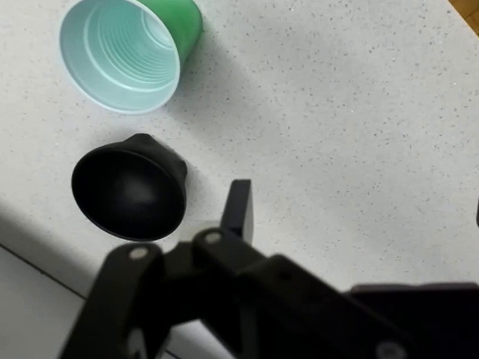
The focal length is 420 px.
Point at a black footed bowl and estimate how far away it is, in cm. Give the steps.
Location: (132, 187)
Edges: (71, 187), (185, 187)
Apparent span = 185 - 71 = 114 px
Real span ≈ 12.1 cm
Depth = focal length * real span / apparent span = 420 * 12.1 / 114 = 44.6 cm
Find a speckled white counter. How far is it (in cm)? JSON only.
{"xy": [352, 116], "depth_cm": 43.5}
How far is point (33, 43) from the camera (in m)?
0.439
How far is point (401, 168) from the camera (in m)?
0.458
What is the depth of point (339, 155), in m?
0.460
